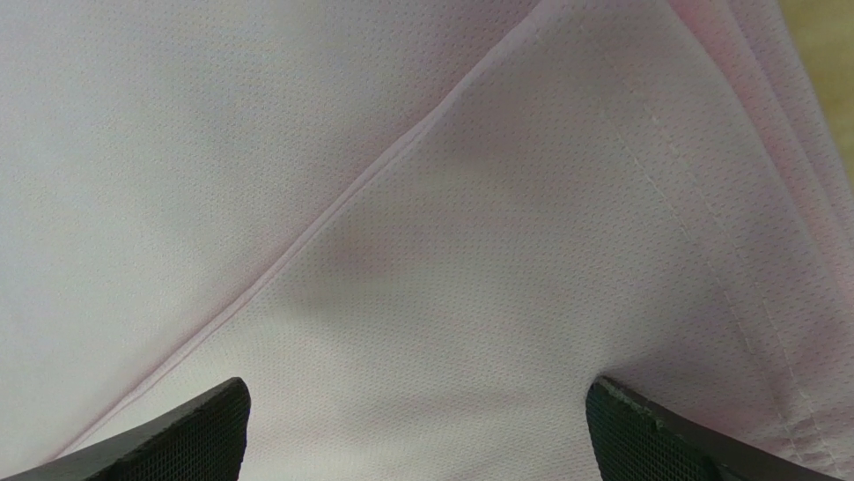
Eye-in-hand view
lateral correction for the pink fabric at <406, 210> - left: 4 mm
